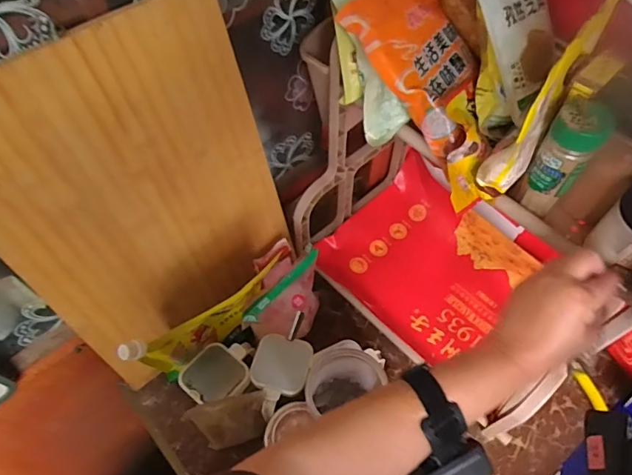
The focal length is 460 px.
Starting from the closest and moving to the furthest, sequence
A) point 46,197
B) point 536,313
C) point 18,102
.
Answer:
point 536,313, point 18,102, point 46,197

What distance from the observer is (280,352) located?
0.605 meters

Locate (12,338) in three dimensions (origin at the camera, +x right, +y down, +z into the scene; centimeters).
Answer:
(-41.2, 13.8, 62.0)

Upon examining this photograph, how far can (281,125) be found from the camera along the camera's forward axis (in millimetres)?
734

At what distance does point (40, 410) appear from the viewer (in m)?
0.739

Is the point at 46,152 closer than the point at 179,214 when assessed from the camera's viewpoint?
Yes

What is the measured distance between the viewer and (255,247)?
2.222 feet

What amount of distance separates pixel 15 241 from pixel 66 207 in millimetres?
58

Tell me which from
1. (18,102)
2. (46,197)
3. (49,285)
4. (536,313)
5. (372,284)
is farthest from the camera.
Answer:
(372,284)

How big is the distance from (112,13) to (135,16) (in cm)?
2.0

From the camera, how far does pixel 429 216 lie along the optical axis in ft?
2.642

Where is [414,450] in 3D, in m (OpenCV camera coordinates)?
(0.077, 0.167, 0.347)

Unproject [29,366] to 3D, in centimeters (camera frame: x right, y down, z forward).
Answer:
(-40.9, 18.5, 64.8)

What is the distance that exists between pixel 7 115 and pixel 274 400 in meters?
0.416

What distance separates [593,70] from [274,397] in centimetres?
48.9

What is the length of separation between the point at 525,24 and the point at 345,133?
9.81 inches

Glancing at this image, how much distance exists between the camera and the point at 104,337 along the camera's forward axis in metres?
0.597

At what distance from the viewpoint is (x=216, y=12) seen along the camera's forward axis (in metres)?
0.496

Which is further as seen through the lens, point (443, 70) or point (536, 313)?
point (443, 70)

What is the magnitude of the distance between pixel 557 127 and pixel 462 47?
0.480ft

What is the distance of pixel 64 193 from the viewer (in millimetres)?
472

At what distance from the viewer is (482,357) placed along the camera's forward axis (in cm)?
36.8

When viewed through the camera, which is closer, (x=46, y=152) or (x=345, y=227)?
(x=46, y=152)
